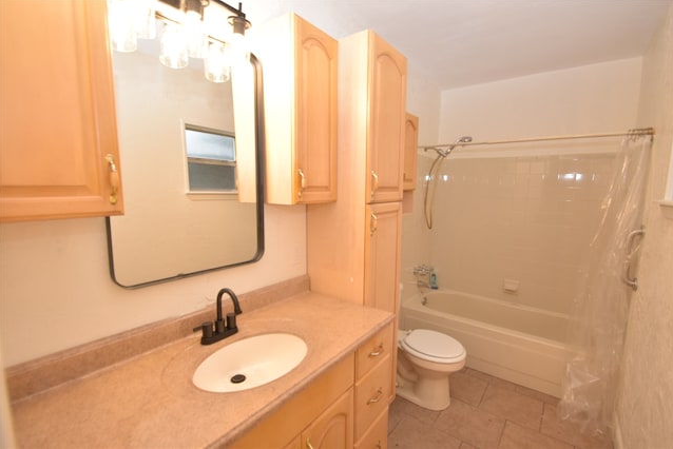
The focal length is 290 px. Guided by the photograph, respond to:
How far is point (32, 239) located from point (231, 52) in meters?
0.90

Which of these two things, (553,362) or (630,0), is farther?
(553,362)

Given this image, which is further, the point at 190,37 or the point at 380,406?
the point at 380,406

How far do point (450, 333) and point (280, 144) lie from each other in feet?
7.07

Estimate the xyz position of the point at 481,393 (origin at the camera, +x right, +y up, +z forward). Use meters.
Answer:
(1.06, -1.24, 2.13)

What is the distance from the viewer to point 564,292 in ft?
8.38

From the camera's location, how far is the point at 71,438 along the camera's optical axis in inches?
26.2

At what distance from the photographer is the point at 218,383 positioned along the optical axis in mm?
1014

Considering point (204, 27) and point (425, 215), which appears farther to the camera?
point (425, 215)

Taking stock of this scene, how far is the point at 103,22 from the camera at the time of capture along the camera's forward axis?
0.67 metres

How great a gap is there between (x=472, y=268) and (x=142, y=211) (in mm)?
2889

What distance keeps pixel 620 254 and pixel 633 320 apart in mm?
393

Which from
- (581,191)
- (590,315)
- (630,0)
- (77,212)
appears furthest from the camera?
(581,191)

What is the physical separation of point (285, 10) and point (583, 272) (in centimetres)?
246

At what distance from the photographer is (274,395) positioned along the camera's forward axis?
2.64 feet

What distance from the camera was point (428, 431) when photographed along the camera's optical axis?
5.93 ft

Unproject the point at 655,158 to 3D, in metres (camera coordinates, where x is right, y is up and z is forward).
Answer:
(1.77, 0.37, 1.61)

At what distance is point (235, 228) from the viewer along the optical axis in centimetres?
131

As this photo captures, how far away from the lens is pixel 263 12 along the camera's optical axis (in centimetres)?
132

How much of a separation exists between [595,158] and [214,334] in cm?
304

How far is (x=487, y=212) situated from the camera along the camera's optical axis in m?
2.86

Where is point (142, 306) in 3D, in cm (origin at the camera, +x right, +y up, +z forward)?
(-68, -29, 102)

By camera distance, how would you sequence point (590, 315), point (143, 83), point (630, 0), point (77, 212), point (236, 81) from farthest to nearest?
point (590, 315), point (630, 0), point (236, 81), point (143, 83), point (77, 212)
